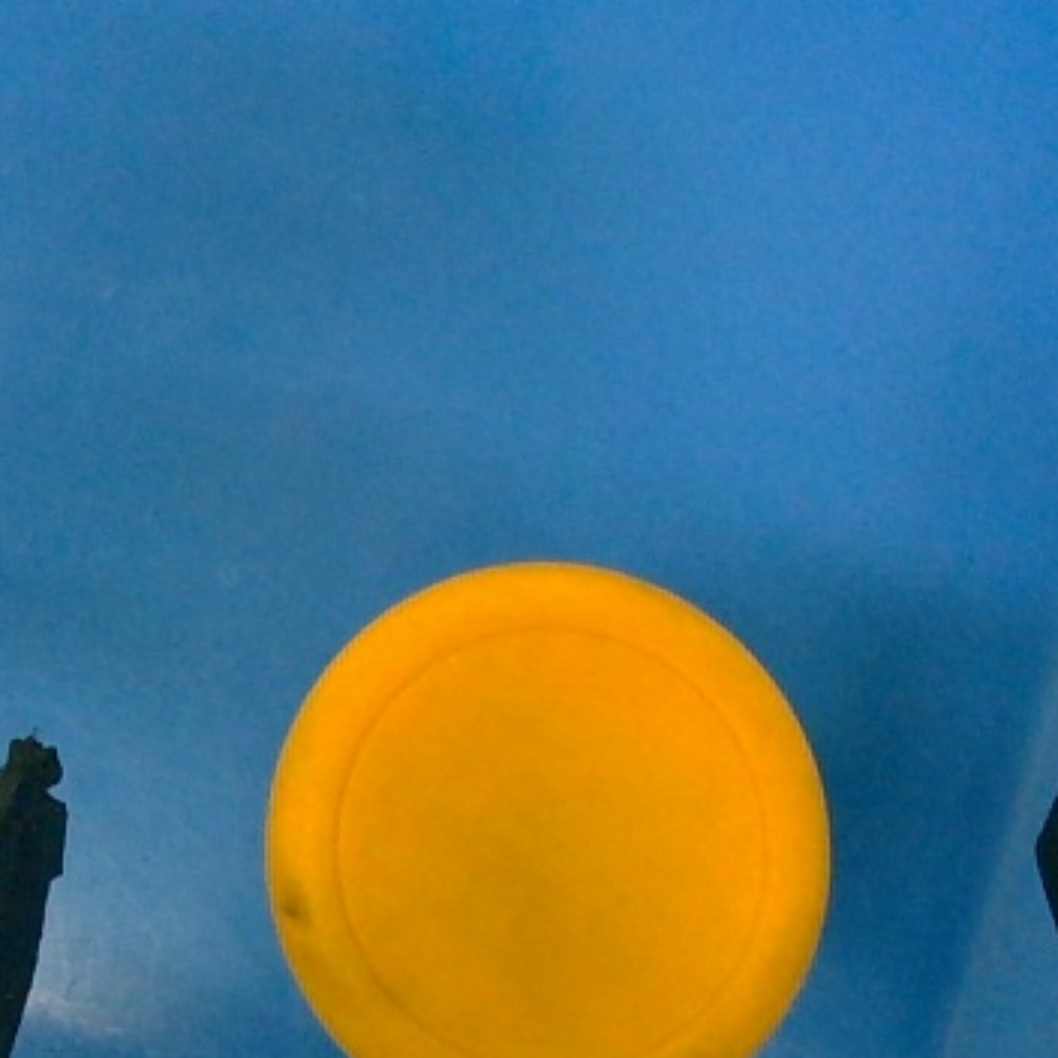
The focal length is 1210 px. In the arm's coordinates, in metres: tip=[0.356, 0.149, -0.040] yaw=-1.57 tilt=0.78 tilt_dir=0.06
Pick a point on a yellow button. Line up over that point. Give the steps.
Yellow button: at (548, 846)
Going straight down, the gripper lands at: (545, 809)
Offset right in the image ≈ 0.000 m
Offset up in the image ≈ -0.003 m
Image right, in the arm's axes = (cos(yaw), sin(yaw)) = (cos(-1.57), sin(-1.57)) = (0.001, -1.000)
Image up, in the arm's axes = (-sin(yaw), cos(yaw)) = (1.000, 0.001)
Move = offset right * image right + offset up * image up = 0.000 * (0.001, -1.000) + (-0.003) * (1.000, 0.001) = (-0.003, 0.000) m
New position = tip + move = (0.356, 0.149) + (-0.003, 0.000) = (0.353, 0.149) m
Length of the move = sqrt((-0.003)^2 + 0.000^2) = 0.003 m
Lined up already (within 0.02 m)? 0.003 < 0.02, so yes
